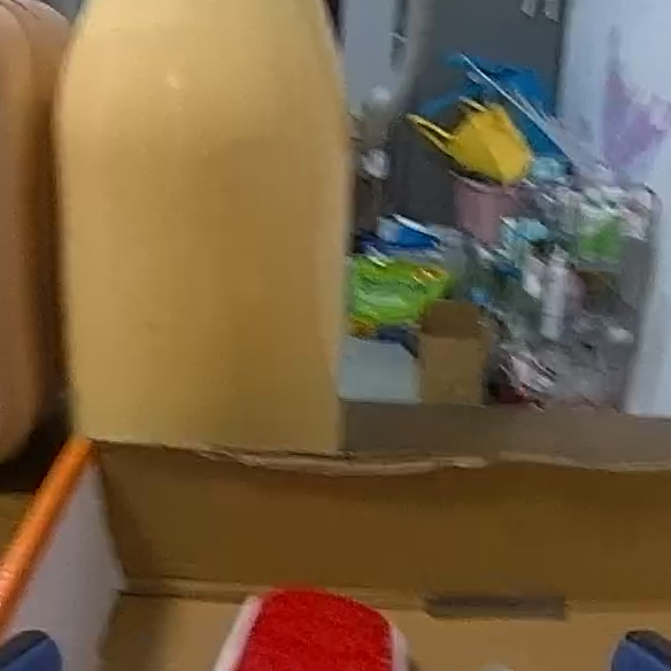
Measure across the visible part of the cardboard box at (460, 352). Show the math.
Actual size ≈ 17.3 cm
Edge pixels: (419, 351), (490, 354)
Size in the image = sqrt((490 - 419)^2 + (354 - 351)^2) = 71 px
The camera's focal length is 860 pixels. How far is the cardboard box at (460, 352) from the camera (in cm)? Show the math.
Depth = focal length * actual size / size in the image = 860 * 17.3 / 71 = 209.5 cm
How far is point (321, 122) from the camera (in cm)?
35.8
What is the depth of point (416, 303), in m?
2.583
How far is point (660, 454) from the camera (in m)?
0.485
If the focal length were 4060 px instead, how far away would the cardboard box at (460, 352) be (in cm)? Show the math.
Depth = focal length * actual size / size in the image = 4060 * 17.3 / 71 = 989.3 cm
